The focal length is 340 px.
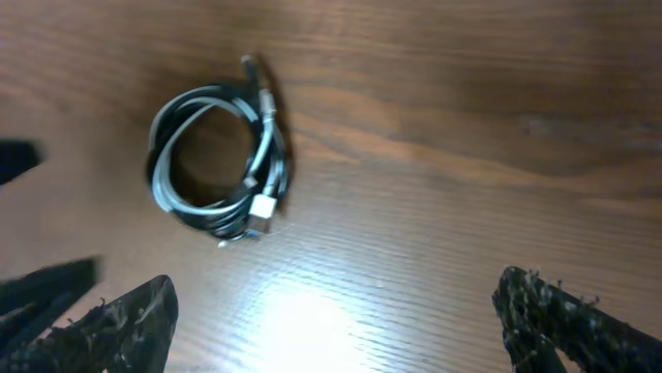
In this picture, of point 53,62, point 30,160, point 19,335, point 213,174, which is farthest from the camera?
point 53,62

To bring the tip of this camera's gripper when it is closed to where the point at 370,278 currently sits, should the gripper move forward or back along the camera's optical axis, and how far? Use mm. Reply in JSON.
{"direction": "forward", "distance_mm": 142}

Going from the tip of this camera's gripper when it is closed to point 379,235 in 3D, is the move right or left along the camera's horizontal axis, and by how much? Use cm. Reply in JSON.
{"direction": "right", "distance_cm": 3.6}

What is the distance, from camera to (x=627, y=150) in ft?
0.66

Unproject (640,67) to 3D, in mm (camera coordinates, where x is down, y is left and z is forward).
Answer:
(-71, -189, 202)

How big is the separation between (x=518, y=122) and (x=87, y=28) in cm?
37.1

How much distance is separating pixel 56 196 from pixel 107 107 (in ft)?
0.32

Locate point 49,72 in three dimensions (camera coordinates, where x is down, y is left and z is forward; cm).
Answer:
(-10.6, 26.4, 31.4)

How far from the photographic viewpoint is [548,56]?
21.4cm

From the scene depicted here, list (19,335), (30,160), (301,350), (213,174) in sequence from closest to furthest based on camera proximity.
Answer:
(19,335) → (30,160) → (301,350) → (213,174)

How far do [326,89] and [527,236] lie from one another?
0.17 metres

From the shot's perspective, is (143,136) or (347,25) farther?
(143,136)

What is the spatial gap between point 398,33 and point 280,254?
0.596 ft

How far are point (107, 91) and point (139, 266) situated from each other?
15.8 cm

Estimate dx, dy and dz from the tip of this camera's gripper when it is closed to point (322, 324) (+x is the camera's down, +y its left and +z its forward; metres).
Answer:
(0.067, 0.004, 0.149)

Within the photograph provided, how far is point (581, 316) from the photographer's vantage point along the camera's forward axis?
0.07 meters

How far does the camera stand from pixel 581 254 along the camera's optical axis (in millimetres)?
206

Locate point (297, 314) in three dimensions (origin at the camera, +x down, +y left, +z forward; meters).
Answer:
(0.096, 0.023, 0.249)

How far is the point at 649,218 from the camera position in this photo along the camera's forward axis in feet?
0.65

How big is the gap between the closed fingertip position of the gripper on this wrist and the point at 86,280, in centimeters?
12.2

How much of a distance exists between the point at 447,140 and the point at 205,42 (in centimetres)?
20.7

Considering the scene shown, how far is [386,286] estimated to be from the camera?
234mm

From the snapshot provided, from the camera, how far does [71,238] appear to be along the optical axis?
30.2 centimetres

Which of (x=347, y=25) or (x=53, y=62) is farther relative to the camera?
(x=53, y=62)

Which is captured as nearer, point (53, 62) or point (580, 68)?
point (580, 68)

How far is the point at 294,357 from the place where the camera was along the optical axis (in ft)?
0.81

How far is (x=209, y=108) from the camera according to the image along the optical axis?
27.1 cm
